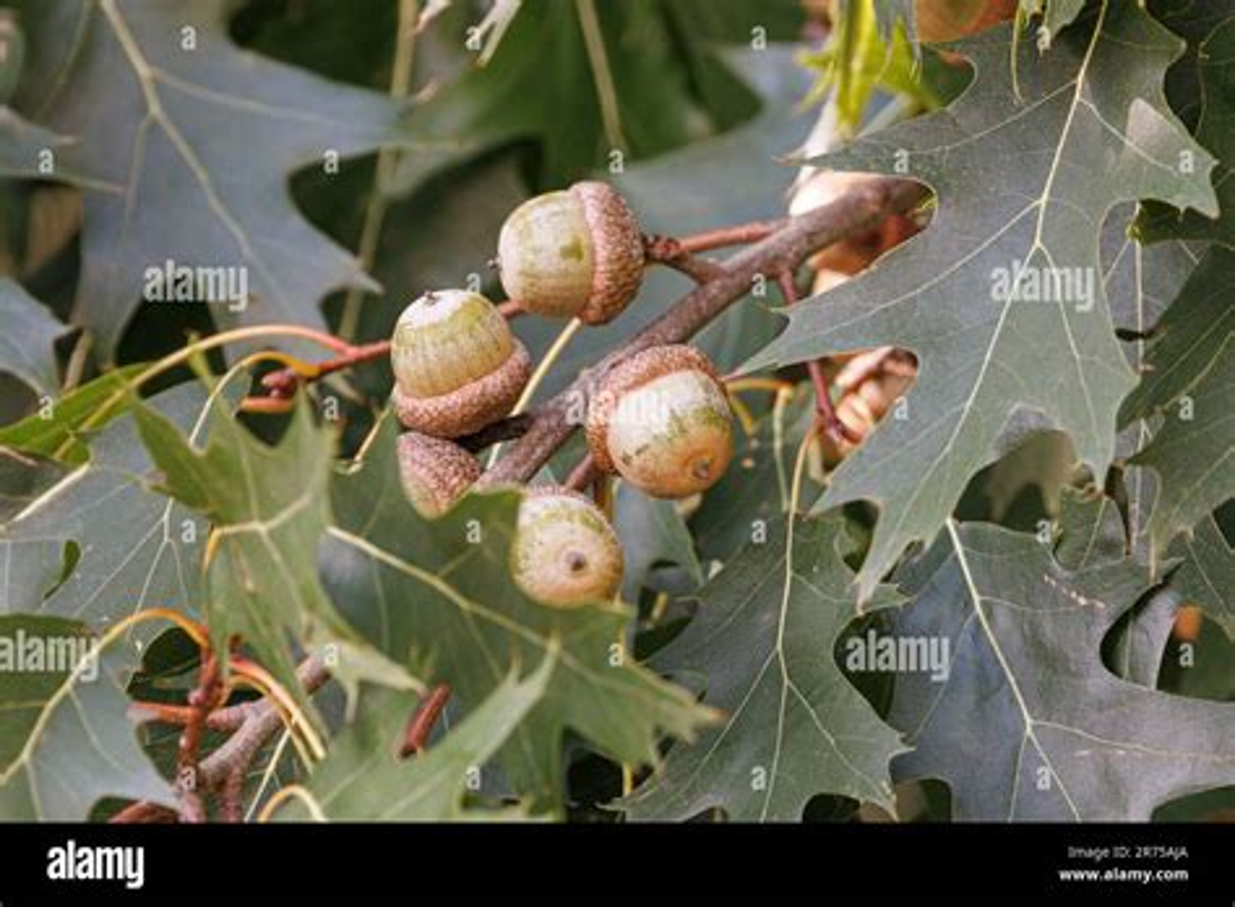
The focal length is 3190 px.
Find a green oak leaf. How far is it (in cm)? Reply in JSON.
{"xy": [488, 624], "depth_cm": 36.4}
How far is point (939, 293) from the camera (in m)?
0.410
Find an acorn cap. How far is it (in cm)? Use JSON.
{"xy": [610, 251], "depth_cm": 41.5}
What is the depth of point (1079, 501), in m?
0.438
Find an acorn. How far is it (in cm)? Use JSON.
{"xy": [663, 423], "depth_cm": 39.8}
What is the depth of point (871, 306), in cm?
41.1
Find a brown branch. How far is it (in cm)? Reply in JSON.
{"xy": [709, 308], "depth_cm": 42.8}
